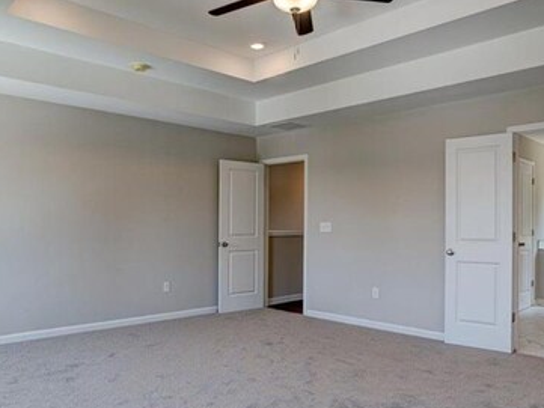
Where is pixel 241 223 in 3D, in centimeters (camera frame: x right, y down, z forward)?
(-42, 27, 680)

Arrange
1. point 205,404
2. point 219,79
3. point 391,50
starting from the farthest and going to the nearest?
point 219,79
point 391,50
point 205,404

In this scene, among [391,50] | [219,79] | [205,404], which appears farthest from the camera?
[219,79]

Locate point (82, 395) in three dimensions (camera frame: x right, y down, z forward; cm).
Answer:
(-131, 132, 333)

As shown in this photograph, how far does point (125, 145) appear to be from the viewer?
5.72 meters

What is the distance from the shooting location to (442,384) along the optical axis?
3780mm

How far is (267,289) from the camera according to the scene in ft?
23.9

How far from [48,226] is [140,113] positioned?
5.22 feet

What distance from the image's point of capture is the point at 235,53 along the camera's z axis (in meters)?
5.09

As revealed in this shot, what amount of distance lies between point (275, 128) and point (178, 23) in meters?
2.51

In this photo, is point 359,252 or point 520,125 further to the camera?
point 359,252

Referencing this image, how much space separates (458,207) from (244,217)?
110 inches

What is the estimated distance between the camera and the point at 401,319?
5594 mm

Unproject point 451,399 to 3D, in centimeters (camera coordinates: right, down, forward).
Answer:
(121, 133, 346)

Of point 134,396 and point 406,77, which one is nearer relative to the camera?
point 134,396

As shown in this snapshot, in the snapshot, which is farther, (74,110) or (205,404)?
(74,110)

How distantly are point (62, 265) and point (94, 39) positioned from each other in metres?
2.37

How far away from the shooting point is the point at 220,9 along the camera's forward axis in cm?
324

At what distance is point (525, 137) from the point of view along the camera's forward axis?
24.2ft

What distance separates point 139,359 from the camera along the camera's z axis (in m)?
4.27

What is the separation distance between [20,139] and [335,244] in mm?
3733

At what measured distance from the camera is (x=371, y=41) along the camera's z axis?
4280 millimetres

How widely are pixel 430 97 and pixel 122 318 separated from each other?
4038 millimetres
